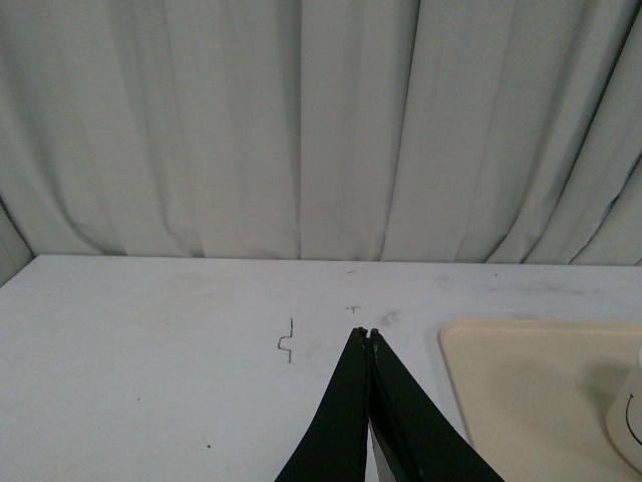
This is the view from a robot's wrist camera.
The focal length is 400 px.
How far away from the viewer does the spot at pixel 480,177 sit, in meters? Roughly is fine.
Roughly 0.51 m from the viewpoint.

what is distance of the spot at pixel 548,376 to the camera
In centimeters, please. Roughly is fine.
42 cm or so.

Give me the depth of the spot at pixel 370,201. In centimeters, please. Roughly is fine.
Its depth is about 53 cm.

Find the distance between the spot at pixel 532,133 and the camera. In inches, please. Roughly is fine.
Its depth is about 19 in.

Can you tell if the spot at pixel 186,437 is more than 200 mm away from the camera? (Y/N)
Y.

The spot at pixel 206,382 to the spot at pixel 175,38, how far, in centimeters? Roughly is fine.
It's about 35 cm.

